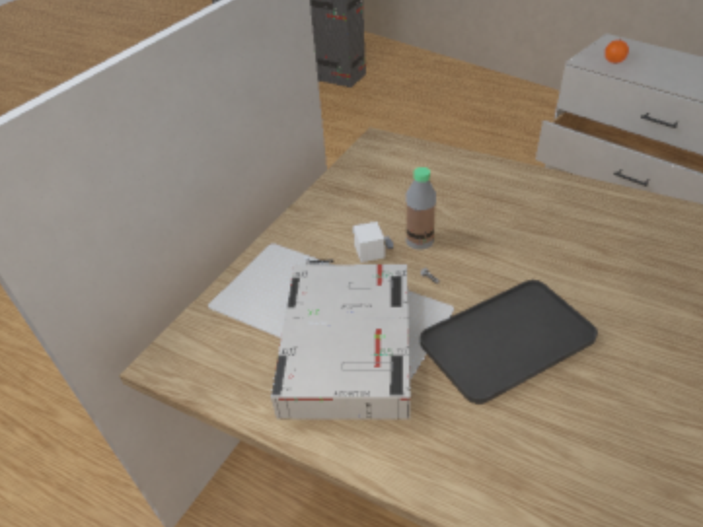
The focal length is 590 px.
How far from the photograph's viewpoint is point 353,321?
37.82 inches

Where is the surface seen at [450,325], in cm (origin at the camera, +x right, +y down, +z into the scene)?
(17.4, 10.9, 101.4)

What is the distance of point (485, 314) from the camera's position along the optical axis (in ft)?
3.377

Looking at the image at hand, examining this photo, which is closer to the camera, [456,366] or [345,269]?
[456,366]

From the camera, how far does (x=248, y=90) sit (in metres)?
1.330

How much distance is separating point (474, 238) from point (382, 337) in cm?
37.3

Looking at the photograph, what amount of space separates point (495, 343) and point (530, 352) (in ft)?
0.195

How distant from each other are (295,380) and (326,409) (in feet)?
0.211

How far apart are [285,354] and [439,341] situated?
263mm

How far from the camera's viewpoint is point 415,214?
3.693 ft

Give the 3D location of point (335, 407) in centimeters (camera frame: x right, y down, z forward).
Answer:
(-2.3, 21.6, 86.7)

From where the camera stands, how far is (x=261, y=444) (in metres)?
0.872

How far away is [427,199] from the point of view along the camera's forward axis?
3.621 ft

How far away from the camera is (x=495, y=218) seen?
48.84 inches

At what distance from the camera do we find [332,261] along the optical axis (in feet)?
3.775
